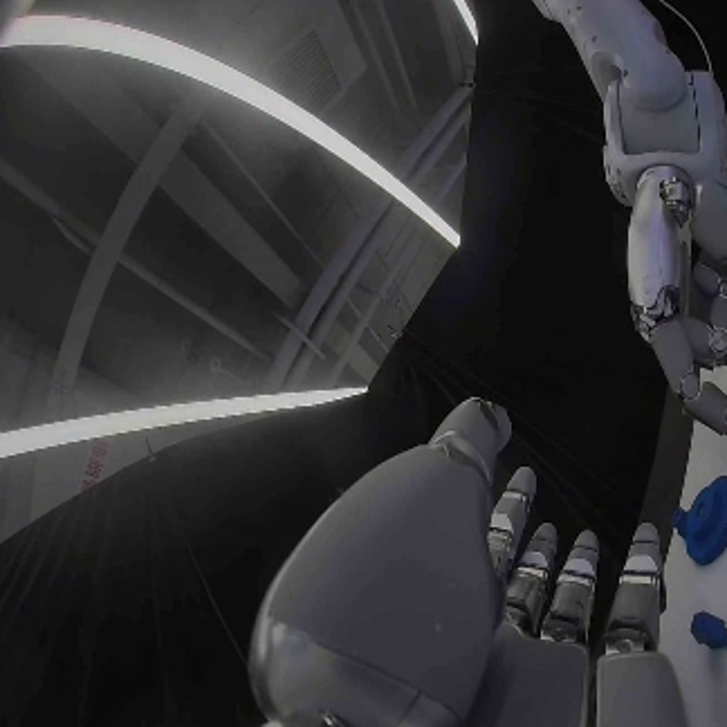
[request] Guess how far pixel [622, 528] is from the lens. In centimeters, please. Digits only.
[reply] 71.5
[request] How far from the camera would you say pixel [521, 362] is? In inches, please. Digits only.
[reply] 47.1
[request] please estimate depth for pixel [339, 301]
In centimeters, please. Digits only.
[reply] 277.0
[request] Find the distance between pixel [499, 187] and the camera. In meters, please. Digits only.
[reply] 1.356
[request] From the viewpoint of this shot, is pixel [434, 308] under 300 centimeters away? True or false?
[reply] true
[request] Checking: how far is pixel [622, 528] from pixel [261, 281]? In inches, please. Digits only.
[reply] 101.9
